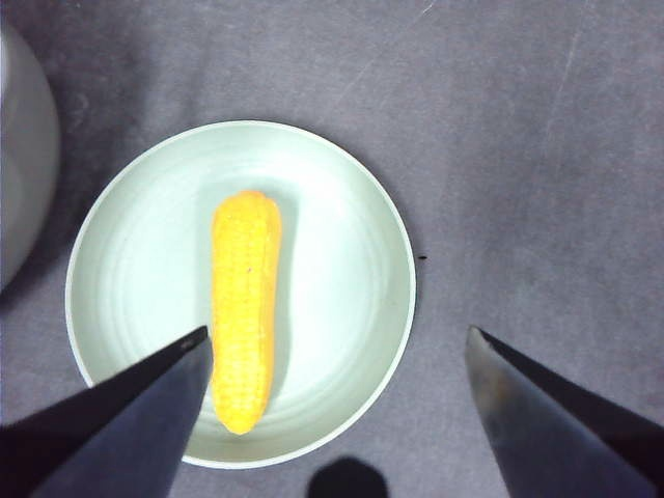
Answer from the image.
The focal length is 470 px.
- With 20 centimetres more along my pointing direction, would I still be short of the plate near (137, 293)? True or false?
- False
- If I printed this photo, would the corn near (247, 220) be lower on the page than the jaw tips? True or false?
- False.
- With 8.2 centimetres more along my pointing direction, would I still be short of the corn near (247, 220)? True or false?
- True
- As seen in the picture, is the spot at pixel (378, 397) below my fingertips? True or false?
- True.
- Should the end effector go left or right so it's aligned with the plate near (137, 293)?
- Looks like left.
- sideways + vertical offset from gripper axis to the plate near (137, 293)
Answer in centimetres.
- It's 12.4 centimetres to the left and 5.8 centimetres down.
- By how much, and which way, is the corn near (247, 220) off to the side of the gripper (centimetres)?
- 5.2 centimetres to the left.
